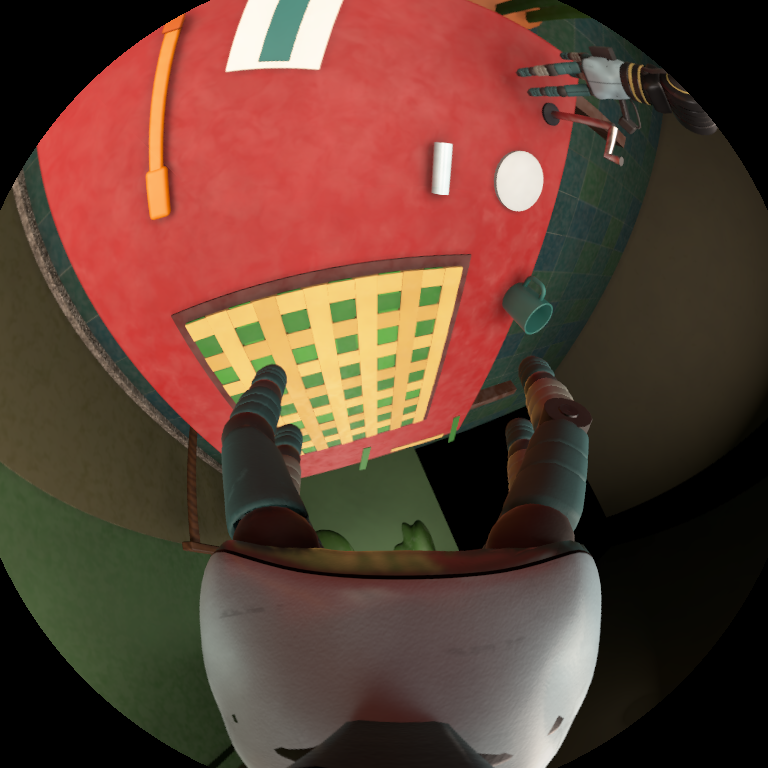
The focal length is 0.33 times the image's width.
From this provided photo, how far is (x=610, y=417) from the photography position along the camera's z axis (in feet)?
7.43

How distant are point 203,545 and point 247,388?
1.21 m

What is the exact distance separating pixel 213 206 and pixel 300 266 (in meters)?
0.16

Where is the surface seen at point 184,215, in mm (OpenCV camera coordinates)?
(-255, -215, 201)

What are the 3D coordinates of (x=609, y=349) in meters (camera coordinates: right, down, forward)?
(2.649, -0.405, 2.134)

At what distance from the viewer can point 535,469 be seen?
0.162 ft

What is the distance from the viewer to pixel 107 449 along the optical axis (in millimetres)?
736

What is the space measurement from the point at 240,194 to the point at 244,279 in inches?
5.02

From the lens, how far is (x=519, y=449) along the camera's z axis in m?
0.11

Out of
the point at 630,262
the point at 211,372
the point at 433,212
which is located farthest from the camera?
the point at 630,262

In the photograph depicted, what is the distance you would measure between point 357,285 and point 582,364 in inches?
135.34

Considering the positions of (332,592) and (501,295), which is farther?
(501,295)

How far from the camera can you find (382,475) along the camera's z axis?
9.265 feet

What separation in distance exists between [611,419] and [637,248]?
2.04m

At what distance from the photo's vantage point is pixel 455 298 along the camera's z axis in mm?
464

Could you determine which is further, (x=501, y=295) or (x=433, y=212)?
(x=501, y=295)

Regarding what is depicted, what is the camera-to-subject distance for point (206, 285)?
0.951 feet

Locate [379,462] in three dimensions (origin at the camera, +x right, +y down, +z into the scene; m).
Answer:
(-0.054, 0.934, 2.924)

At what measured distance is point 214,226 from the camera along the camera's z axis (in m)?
0.23

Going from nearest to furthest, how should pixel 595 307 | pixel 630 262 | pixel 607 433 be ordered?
pixel 630 262 → pixel 595 307 → pixel 607 433

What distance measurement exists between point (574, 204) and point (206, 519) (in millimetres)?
3642

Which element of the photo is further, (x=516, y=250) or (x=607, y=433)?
(x=607, y=433)

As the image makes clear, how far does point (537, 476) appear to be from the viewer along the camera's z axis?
4.6cm
